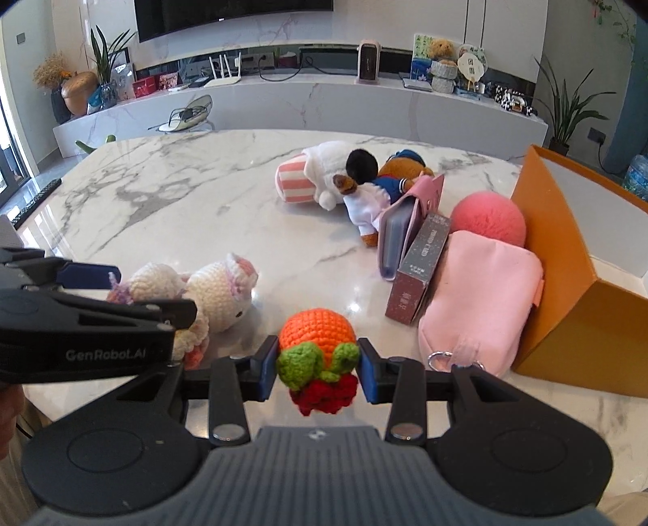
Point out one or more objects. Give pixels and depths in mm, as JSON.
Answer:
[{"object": "pink pouch", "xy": [482, 299], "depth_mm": 200}, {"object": "pink ball", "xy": [487, 219], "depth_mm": 238}, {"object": "pink wallet", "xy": [406, 226], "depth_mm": 233}, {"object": "orange crocheted fruit", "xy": [318, 327], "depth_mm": 124}, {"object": "dark red card box", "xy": [421, 267], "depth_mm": 210}, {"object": "bunny", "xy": [220, 295], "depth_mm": 207}]

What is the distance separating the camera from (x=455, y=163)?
45.1cm

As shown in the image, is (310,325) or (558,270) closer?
(310,325)

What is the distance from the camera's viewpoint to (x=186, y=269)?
0.289m

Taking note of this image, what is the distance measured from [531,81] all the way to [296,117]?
140.5 centimetres

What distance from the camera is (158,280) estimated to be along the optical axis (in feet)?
0.559

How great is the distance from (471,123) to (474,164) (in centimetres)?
110.5

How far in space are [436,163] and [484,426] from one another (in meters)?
0.471

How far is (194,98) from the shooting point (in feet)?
4.522

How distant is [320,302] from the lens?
0.261m

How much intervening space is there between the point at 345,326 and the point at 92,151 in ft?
3.486

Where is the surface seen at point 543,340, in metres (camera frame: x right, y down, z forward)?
(0.158, 0.048, 0.168)

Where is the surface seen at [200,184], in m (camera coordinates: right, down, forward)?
(-0.174, -0.128, 0.403)

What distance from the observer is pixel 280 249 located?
1.004ft

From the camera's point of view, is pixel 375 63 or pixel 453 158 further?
pixel 375 63

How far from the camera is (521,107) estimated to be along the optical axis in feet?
3.813

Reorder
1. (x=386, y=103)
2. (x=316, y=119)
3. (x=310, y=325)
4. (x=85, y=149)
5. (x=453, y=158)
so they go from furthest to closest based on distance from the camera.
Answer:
(x=316, y=119), (x=386, y=103), (x=85, y=149), (x=453, y=158), (x=310, y=325)

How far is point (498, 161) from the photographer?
475mm
